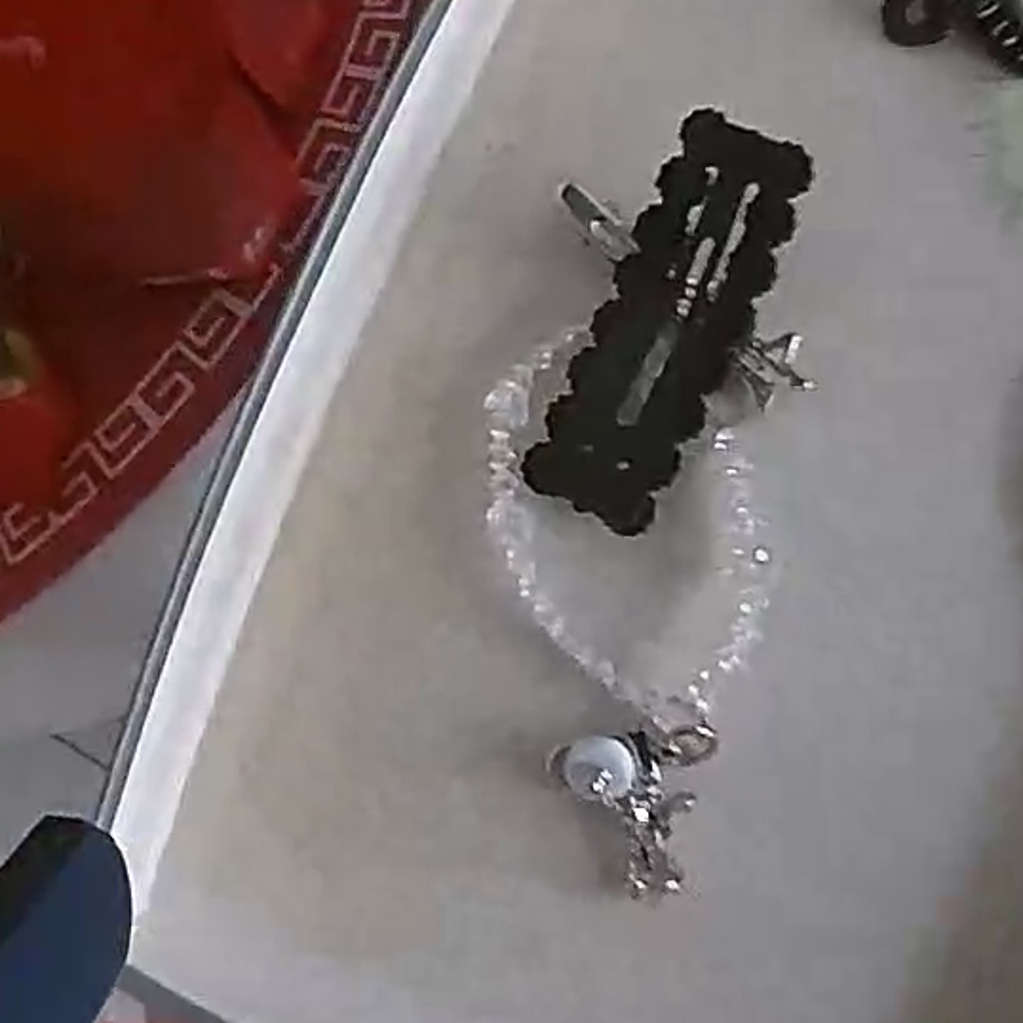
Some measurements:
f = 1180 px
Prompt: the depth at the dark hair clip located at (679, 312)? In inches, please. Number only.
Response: 8.7

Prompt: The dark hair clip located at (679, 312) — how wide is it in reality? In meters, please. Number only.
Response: 0.028

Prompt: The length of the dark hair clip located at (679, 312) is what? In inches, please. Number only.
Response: 3.2

